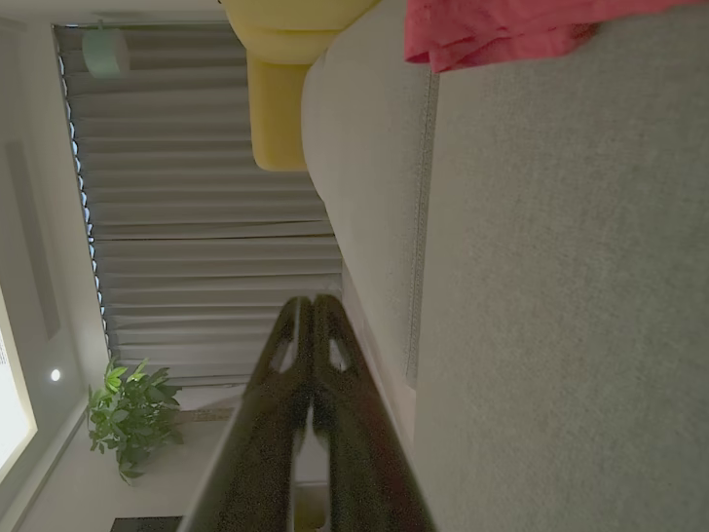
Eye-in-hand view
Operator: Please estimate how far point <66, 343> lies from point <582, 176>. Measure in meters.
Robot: ~4.455 m
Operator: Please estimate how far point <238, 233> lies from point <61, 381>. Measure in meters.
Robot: ~1.916 m
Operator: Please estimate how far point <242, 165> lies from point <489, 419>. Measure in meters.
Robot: ~3.592 m
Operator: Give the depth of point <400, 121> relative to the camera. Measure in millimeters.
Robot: ~578 mm
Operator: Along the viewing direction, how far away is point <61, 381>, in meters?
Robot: ~3.718 m
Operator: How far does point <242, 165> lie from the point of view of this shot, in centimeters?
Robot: ~362.4 cm
